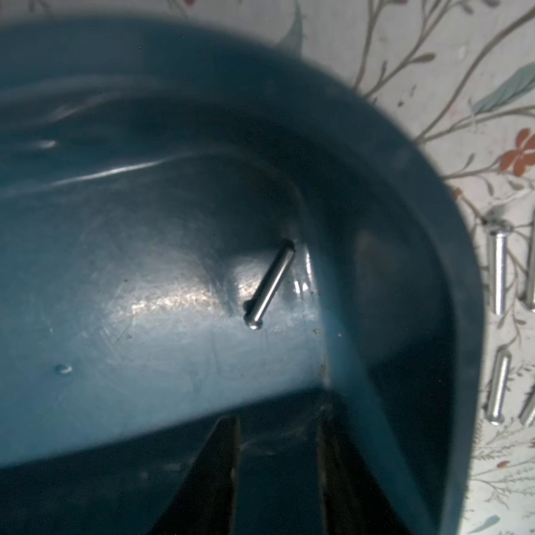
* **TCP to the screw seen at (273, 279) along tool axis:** 3.7 cm.
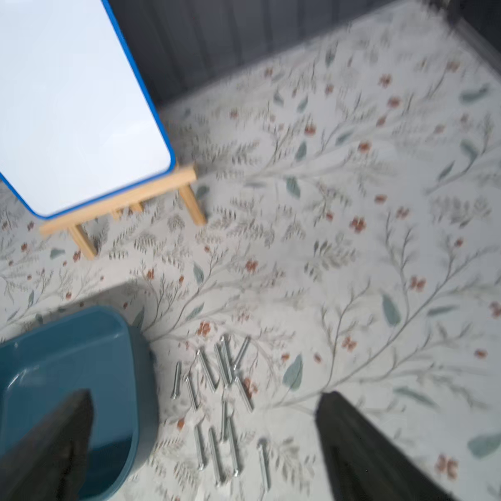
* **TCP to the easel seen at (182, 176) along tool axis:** 25.4 cm.
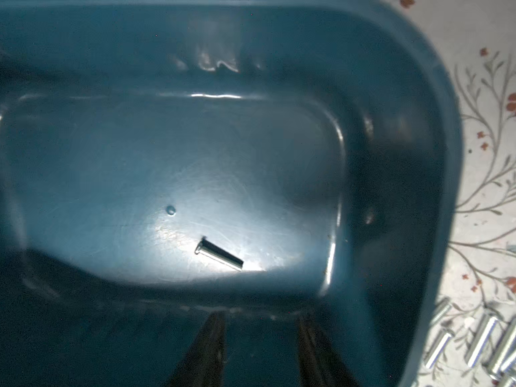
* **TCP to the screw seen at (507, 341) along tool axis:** 3.6 cm.
